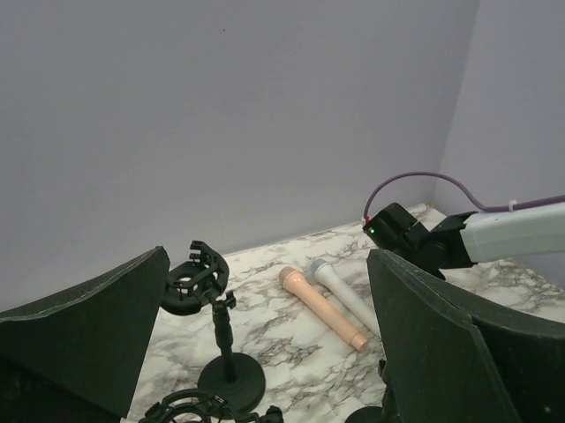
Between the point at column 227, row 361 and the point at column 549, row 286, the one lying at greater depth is the point at column 549, row 286.
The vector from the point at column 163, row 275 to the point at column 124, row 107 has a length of 571 millimeters.
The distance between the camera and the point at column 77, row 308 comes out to 85 millimeters.
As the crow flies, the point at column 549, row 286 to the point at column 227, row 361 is 711 millimeters.
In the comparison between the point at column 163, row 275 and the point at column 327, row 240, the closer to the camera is the point at column 163, row 275.
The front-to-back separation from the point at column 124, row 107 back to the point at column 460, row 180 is 367 millimeters.
